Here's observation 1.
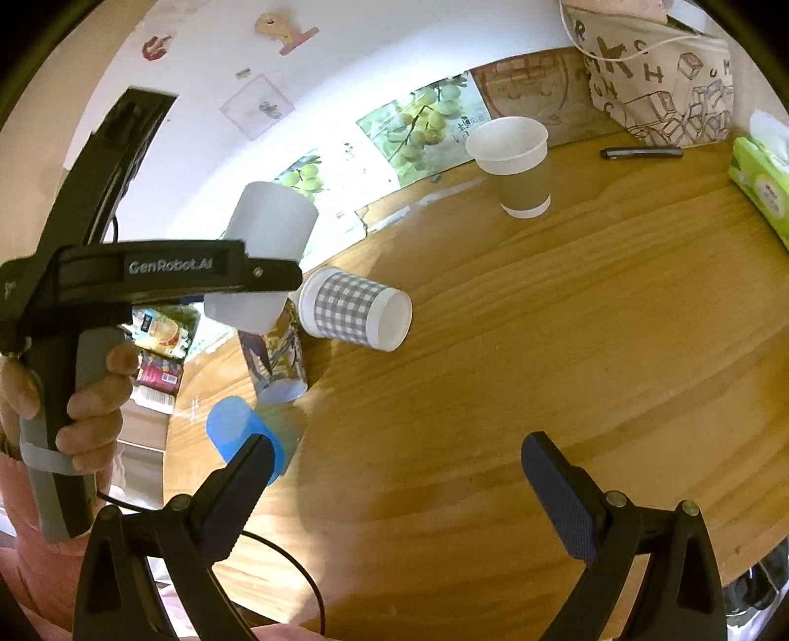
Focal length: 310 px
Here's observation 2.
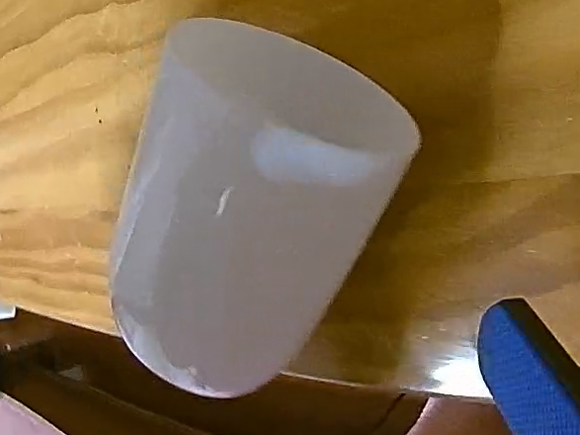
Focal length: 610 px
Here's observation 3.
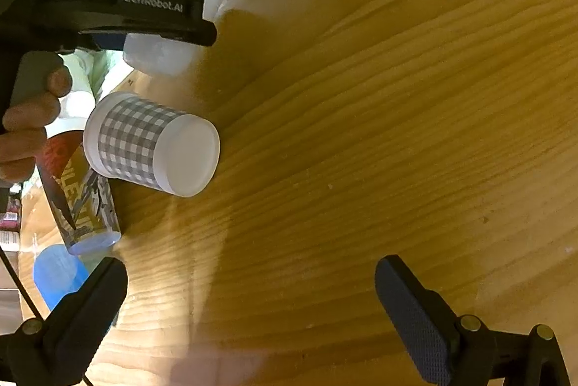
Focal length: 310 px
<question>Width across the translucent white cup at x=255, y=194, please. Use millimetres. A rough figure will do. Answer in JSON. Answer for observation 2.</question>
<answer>{"result_mm": 58}</answer>
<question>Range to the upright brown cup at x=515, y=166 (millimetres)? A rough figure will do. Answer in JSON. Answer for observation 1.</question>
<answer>{"result_mm": 195}</answer>
